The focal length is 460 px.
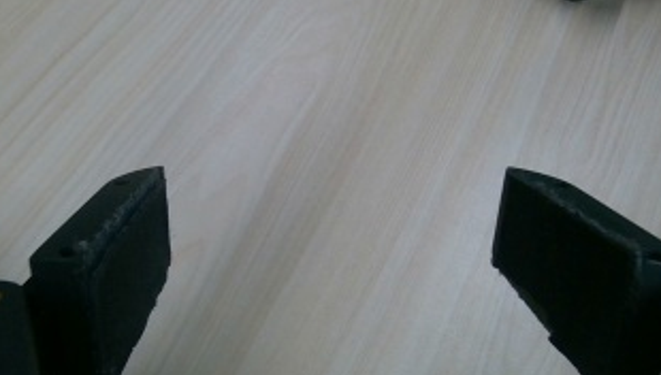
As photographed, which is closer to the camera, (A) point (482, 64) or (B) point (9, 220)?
(B) point (9, 220)

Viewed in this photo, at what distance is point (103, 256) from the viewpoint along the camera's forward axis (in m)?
0.068

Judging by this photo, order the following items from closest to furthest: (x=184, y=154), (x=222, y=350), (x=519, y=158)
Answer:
(x=222, y=350) < (x=184, y=154) < (x=519, y=158)

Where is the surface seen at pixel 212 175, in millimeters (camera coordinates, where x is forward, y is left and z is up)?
(249, 65, 6)

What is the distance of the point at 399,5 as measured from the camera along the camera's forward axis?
0.994 feet

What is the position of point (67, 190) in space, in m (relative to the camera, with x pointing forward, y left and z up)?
(0.236, 0.141, -0.002)

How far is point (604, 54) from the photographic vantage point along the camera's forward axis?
1.022 feet

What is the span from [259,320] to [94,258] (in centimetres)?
17.4

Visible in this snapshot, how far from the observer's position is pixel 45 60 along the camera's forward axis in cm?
25.7

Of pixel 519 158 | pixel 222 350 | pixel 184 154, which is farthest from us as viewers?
pixel 519 158

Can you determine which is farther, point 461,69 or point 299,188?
point 461,69

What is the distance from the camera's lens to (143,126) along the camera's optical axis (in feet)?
0.828

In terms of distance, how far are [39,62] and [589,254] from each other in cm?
29.0

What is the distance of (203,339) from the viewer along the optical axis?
0.736ft

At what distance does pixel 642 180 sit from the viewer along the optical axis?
11.24 inches

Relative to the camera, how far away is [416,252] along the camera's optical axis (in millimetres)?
253

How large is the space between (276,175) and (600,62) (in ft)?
0.734

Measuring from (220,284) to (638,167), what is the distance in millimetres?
251

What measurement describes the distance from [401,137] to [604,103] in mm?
134

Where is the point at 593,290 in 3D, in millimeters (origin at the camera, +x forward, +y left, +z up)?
(78, -42, -17)

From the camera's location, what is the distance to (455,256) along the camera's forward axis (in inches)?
10.07

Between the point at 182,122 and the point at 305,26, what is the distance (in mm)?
99

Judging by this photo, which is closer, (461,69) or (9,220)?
(9,220)
